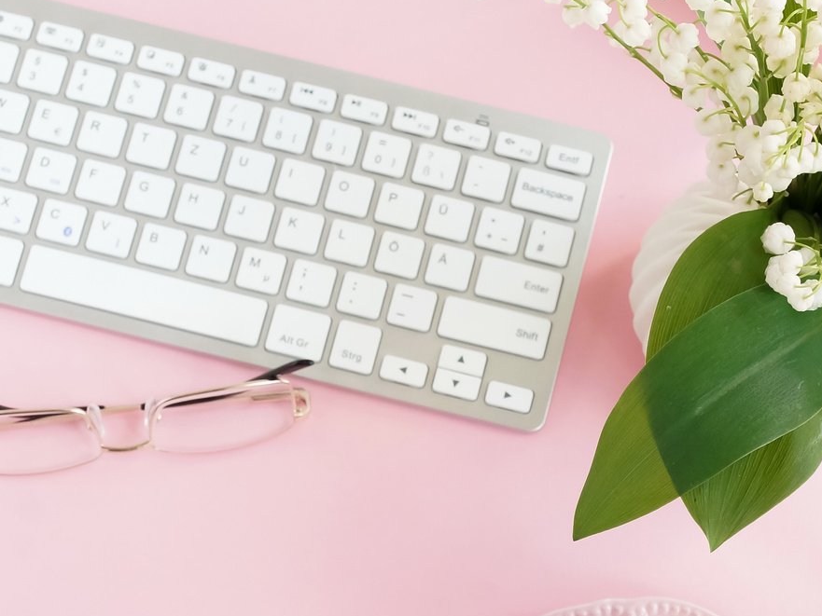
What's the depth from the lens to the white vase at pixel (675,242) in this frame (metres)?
0.530m.
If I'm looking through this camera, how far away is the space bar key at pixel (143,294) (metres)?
0.580m.
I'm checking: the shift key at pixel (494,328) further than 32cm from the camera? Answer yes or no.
Yes.
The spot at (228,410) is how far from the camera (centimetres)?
58.4cm.
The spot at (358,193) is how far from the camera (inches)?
23.1in.
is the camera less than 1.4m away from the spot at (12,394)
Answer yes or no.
Yes.
